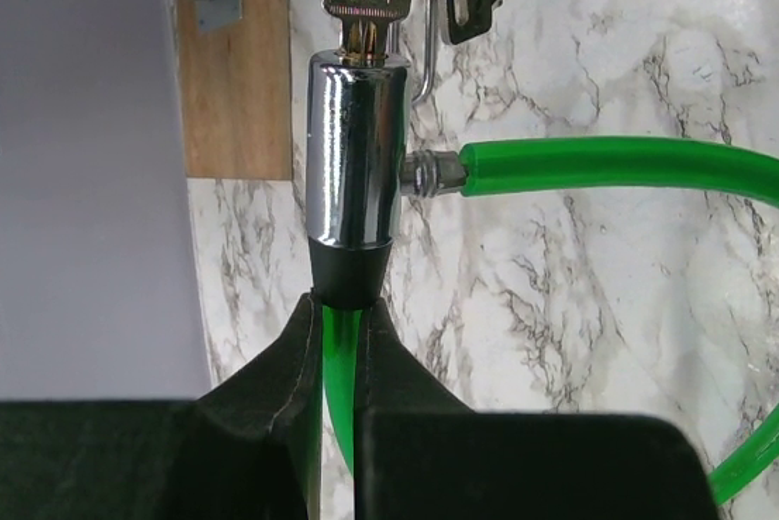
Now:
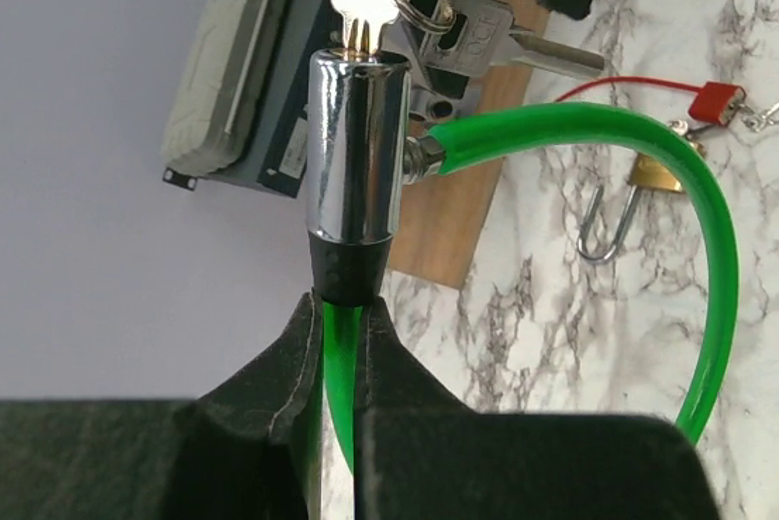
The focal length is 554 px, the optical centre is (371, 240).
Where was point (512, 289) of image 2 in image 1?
hidden
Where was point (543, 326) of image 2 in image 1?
hidden
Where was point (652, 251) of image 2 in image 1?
[468, 70]
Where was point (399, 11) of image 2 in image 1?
moved
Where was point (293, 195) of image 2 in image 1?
out of view
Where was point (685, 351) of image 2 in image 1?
hidden
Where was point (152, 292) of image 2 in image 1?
out of view
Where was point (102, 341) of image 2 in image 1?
out of view
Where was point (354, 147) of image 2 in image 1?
moved
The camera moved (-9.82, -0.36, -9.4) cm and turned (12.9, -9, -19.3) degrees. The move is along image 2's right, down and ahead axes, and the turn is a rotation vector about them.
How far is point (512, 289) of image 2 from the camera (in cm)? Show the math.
In image 1: hidden, so can't triangulate
Depth by eye ≈ 61.4 cm
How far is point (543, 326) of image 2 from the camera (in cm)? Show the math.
In image 1: hidden, so can't triangulate
Depth by eye ≈ 56.7 cm
